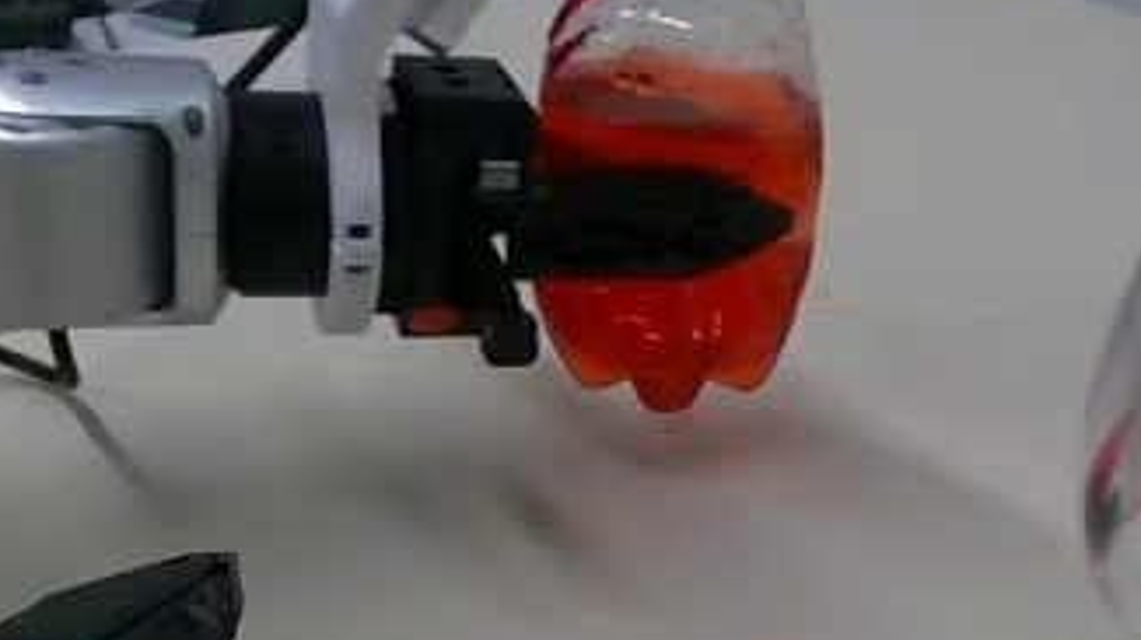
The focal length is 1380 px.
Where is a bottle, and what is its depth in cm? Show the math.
Pixel: (677, 64)
Endpoints: (540, 99), (817, 99)
Size in the image = 817 - 540 = 277 px
True size: about 6.8 cm
Distance from the camera = focal length * true size / size in the image = 1380 * 6.8 / 277 = 33.9 cm
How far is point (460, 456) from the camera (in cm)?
37.9
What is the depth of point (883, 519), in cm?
36.1
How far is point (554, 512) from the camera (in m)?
0.360
